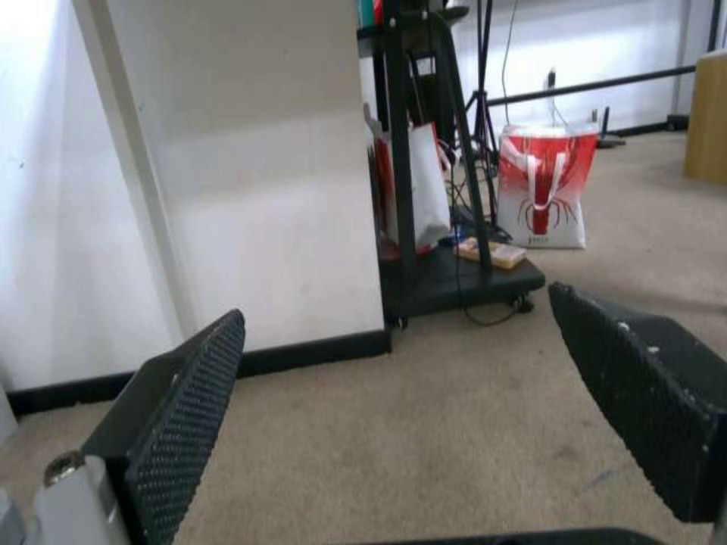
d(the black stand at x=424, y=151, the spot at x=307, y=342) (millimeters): 506
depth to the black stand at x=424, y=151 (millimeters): 1028
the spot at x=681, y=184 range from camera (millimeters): 1715
